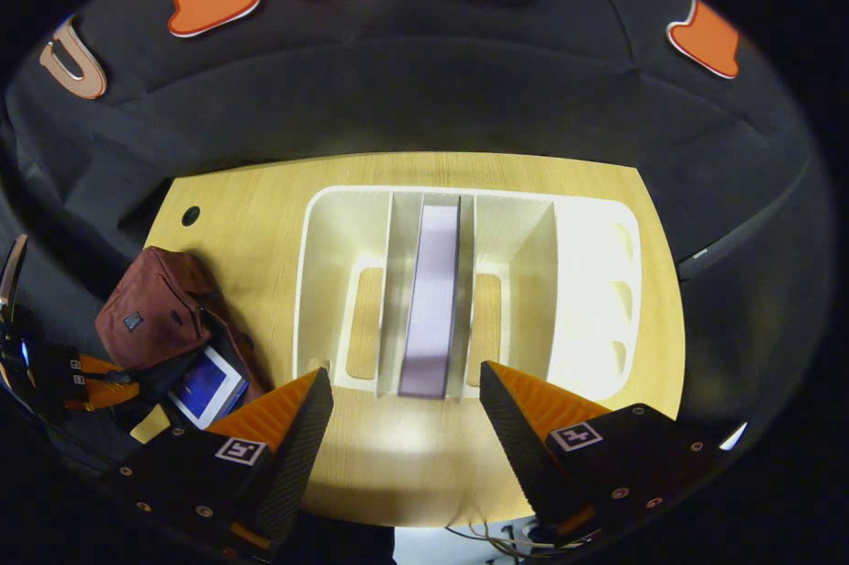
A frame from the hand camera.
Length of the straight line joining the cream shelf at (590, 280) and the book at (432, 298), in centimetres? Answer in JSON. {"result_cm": 17.1}
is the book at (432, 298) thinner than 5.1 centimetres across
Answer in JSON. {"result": true}
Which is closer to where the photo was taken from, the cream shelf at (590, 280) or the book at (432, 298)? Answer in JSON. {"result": "book"}
